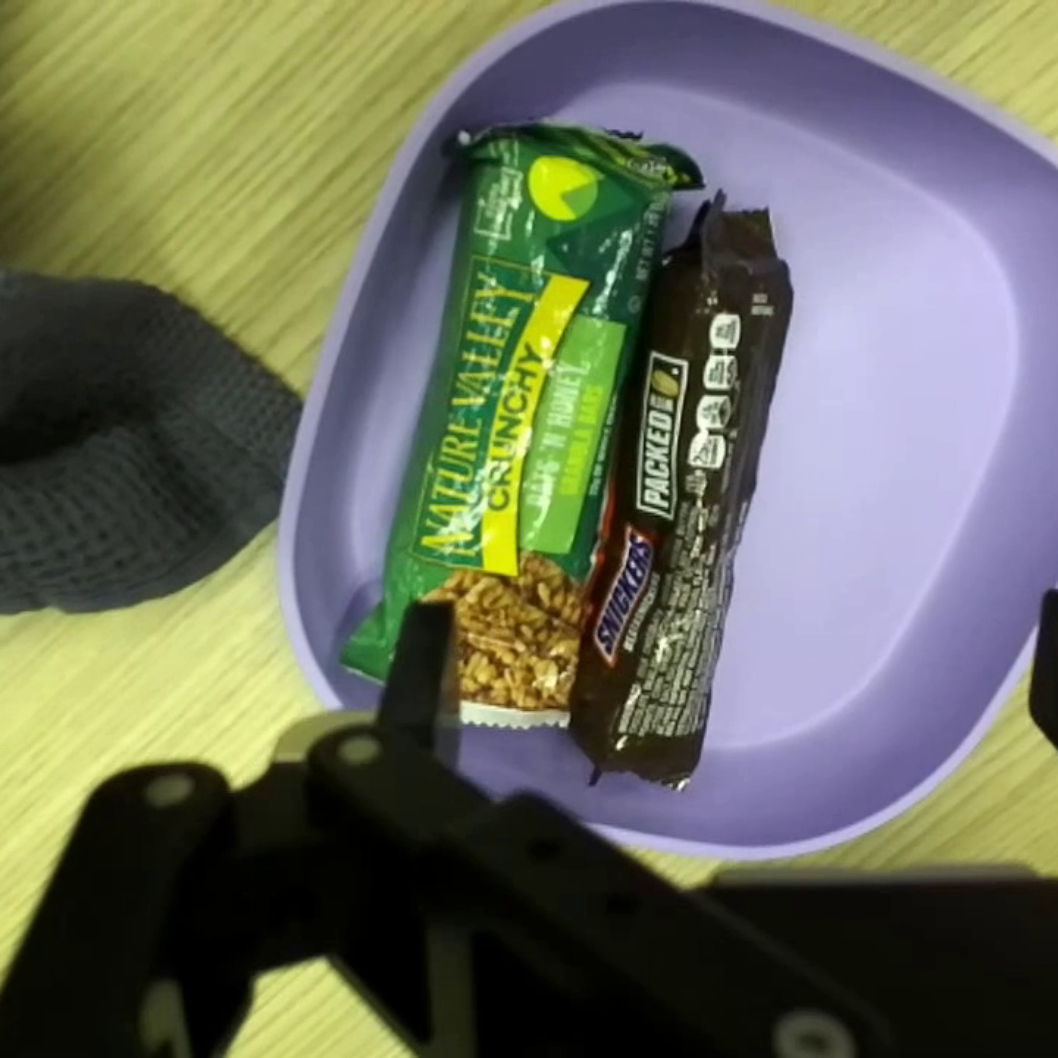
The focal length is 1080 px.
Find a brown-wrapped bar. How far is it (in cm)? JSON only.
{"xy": [695, 398], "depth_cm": 23.2}
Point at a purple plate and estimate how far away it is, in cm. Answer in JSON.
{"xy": [970, 335], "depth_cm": 27.6}
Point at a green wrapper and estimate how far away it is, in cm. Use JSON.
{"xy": [572, 188], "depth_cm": 22.0}
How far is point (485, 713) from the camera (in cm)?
24.8
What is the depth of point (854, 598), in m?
0.294
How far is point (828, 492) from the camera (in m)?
0.284
